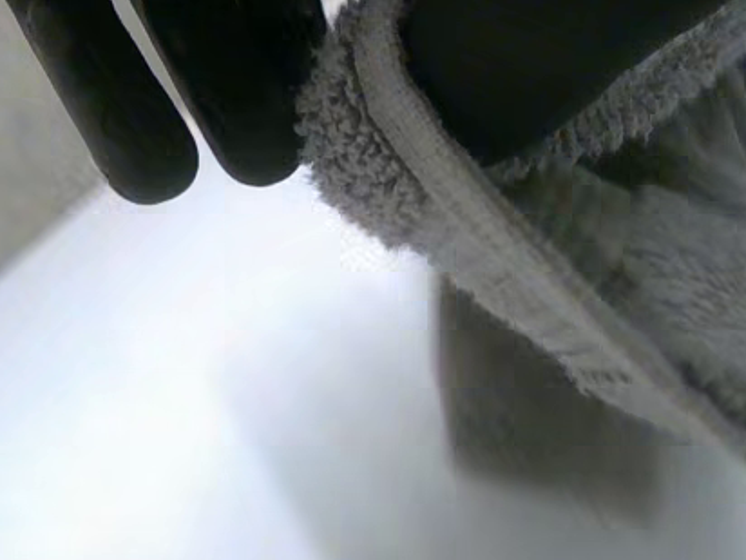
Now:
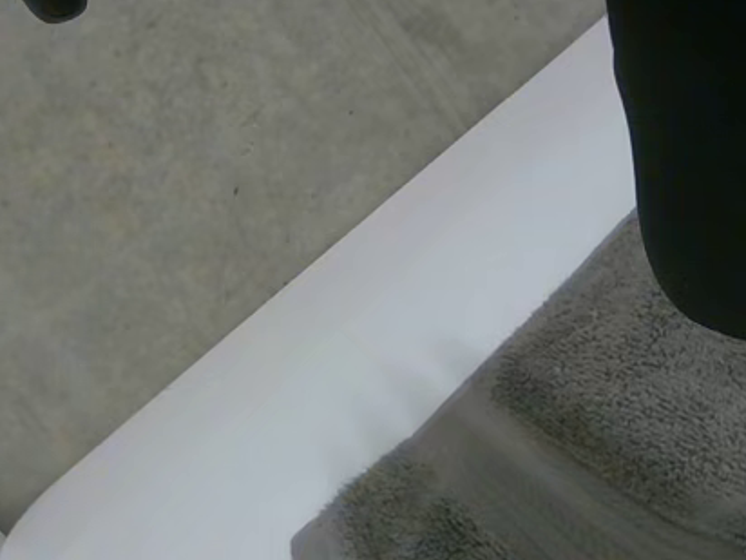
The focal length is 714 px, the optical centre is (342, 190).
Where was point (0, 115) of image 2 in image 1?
out of view
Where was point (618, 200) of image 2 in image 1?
hidden
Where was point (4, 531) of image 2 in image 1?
out of view
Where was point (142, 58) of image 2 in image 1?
out of view
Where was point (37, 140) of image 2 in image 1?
out of view
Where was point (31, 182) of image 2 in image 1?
out of view
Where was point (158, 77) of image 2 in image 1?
out of view
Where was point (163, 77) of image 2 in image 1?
out of view
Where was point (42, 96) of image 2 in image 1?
out of view
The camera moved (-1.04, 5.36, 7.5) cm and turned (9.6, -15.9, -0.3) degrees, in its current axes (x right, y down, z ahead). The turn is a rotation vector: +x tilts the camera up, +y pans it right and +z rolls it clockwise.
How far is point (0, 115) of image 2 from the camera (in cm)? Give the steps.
In image 1: out of view, so can't triangulate
Depth ≈ 60.6 cm
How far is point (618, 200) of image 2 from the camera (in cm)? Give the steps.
In image 1: hidden, so can't triangulate
Depth ≈ 39.5 cm
